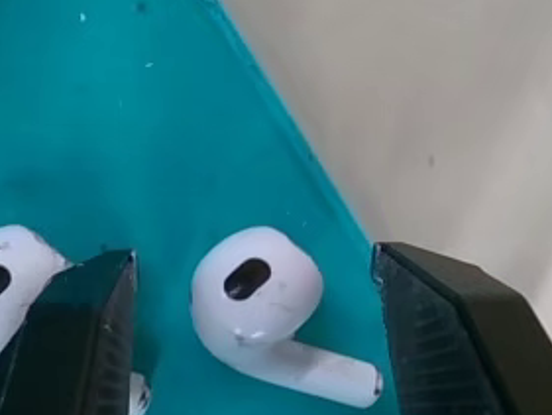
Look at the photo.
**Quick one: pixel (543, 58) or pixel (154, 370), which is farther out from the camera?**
pixel (543, 58)

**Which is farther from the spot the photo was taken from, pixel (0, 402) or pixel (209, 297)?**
pixel (209, 297)

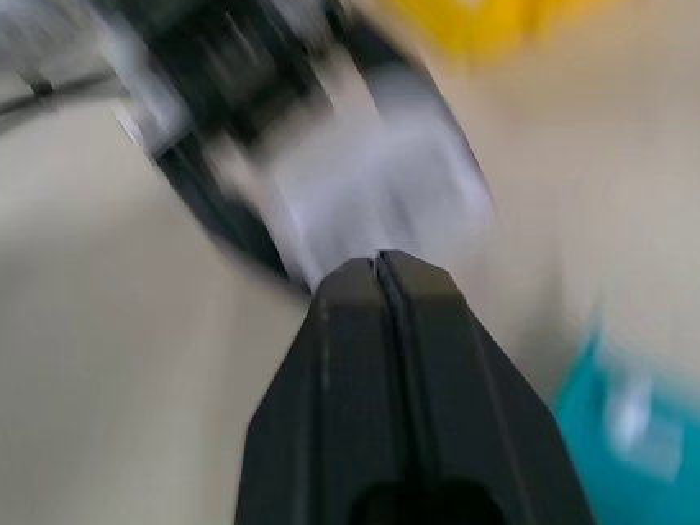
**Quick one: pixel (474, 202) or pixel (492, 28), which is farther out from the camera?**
pixel (492, 28)

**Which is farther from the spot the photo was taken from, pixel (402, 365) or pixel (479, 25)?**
pixel (479, 25)

